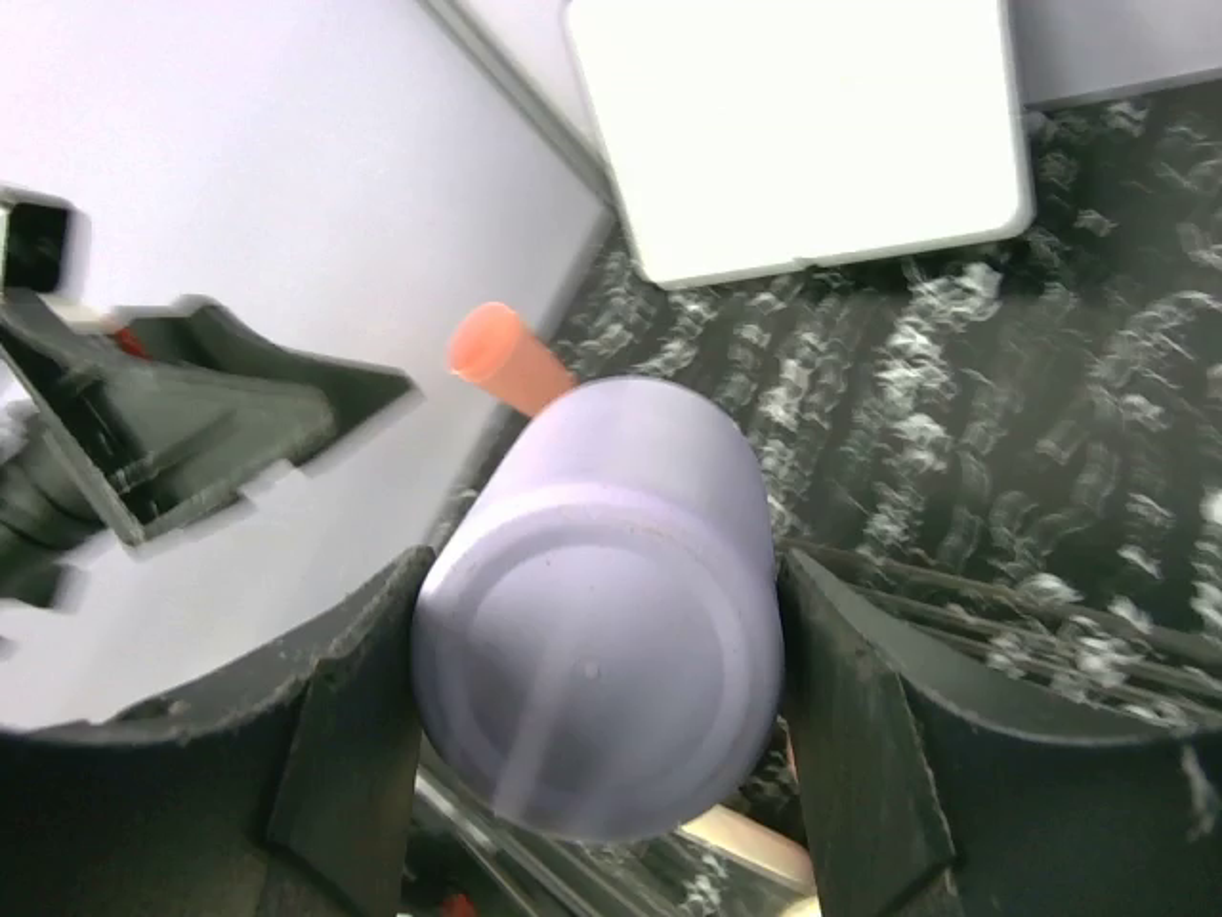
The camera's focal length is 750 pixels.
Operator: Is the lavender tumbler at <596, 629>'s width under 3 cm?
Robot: nope
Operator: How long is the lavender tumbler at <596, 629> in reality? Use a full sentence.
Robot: In the real world, the longest dimension of the lavender tumbler at <596, 629> is about 8.9 cm.
